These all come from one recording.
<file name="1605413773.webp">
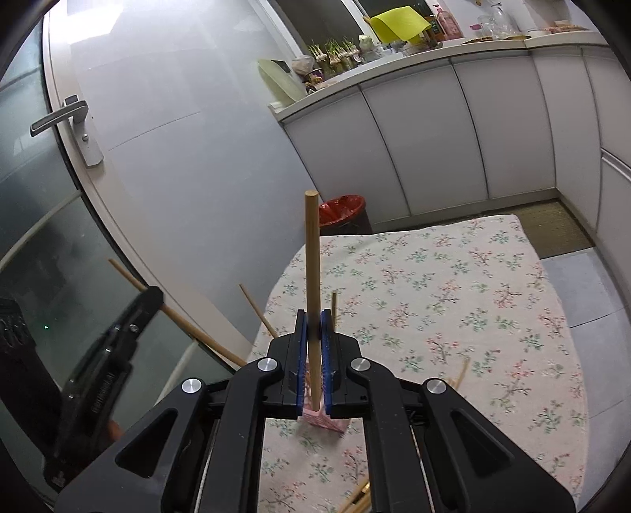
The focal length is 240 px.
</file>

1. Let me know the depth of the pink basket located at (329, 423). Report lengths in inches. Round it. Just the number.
11
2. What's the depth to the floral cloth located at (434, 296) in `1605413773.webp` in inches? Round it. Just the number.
16
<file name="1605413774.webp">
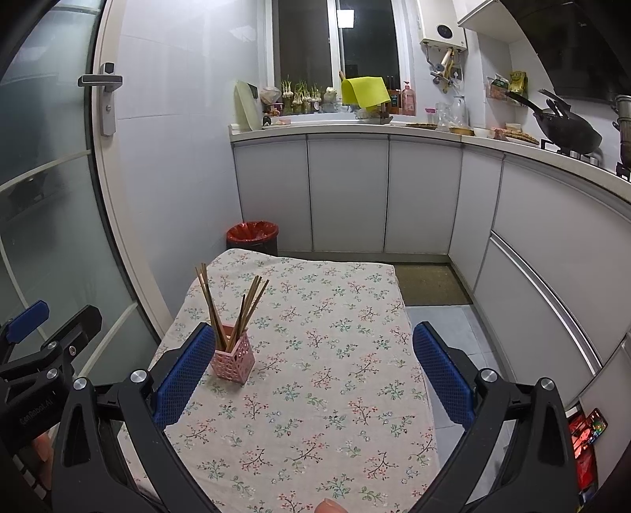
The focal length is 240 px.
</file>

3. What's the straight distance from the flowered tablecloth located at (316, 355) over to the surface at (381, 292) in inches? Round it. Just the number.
11
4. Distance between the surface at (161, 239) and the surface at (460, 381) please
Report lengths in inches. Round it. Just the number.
34
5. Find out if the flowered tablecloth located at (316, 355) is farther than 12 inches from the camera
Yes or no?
yes
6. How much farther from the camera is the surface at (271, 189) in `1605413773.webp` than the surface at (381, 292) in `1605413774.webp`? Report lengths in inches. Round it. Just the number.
9
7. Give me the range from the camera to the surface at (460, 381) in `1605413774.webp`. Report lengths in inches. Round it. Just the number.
3
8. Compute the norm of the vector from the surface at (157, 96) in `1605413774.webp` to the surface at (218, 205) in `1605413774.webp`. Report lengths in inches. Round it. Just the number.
24
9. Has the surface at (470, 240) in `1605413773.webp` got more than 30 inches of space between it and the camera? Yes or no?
no
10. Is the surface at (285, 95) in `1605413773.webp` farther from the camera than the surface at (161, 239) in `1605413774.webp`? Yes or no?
yes
